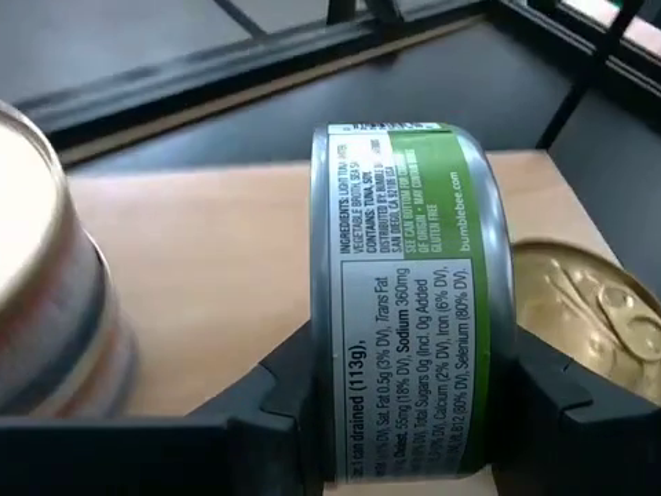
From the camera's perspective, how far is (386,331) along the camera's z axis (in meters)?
0.073

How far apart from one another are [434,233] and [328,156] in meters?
0.026

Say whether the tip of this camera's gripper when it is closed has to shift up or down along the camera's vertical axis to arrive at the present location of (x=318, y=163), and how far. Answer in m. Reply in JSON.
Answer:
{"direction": "up", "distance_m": 0.036}

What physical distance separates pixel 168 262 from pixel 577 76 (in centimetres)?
39.5

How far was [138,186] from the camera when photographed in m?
0.218

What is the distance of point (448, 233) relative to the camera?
0.251ft

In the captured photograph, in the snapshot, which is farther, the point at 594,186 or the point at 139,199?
the point at 594,186

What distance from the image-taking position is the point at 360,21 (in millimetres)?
402

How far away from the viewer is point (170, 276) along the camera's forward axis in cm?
18.9

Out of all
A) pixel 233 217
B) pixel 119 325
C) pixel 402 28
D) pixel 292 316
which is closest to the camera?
pixel 119 325

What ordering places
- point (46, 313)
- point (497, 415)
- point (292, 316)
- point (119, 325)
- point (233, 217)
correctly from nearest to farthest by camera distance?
point (497, 415), point (46, 313), point (119, 325), point (292, 316), point (233, 217)

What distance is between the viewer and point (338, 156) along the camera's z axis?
0.285 ft

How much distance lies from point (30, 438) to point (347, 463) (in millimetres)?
55

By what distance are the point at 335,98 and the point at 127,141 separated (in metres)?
0.149

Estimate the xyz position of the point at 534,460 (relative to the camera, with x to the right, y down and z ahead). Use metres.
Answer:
(0.031, 0.033, 0.065)

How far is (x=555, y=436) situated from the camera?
0.195 ft

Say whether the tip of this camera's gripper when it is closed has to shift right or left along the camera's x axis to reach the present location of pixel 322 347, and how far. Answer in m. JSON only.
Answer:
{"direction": "left", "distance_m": 0.019}

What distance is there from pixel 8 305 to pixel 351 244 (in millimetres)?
69

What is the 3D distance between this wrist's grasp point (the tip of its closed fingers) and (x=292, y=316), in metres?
0.082

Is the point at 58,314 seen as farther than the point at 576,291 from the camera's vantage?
No

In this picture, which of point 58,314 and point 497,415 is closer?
point 497,415

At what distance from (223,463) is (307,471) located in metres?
0.036

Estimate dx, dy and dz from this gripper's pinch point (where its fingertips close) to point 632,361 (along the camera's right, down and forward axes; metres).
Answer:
(0.086, 0.019, 0.036)

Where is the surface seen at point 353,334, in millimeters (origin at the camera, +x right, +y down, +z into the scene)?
(4, 14, 73)

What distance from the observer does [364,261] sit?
2.95 inches

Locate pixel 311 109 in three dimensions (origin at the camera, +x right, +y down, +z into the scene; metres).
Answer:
(-0.013, -0.102, 0.331)

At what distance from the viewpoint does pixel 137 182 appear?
219 millimetres
